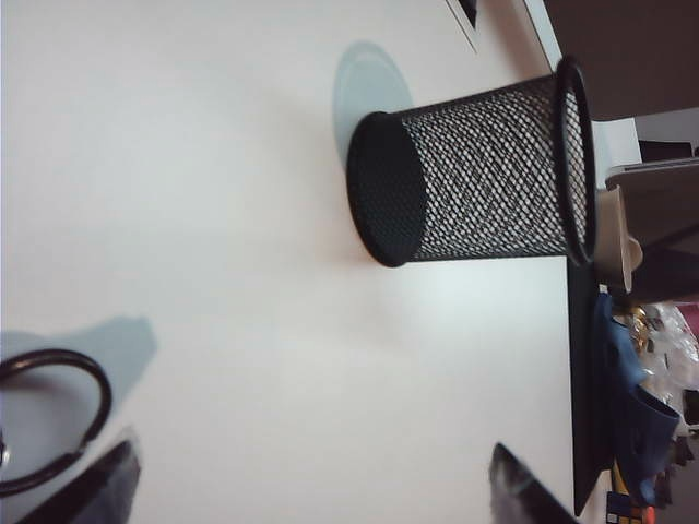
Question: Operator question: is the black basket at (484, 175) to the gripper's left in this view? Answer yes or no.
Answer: no

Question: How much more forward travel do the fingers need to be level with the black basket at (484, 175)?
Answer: About 14.8 centimetres along the axis.

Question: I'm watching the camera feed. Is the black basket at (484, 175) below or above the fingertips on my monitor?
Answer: In the picture, the black basket at (484, 175) is above the fingertips.

